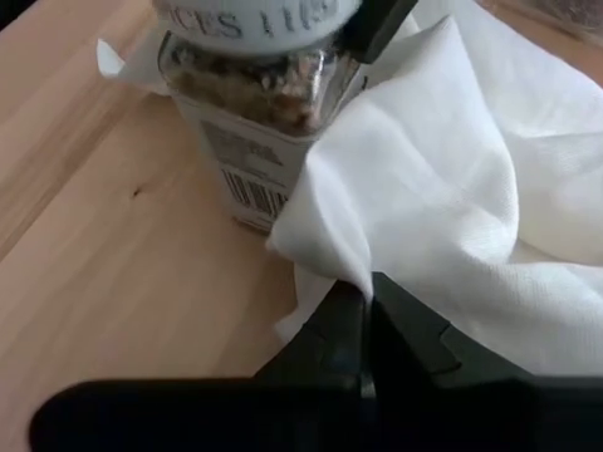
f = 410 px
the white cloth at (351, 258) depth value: 10 cm
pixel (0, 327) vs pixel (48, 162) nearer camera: pixel (0, 327)
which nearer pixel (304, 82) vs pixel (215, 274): pixel (304, 82)
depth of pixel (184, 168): 18 cm
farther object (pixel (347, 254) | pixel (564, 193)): pixel (564, 193)
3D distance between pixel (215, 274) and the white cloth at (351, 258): 8 cm
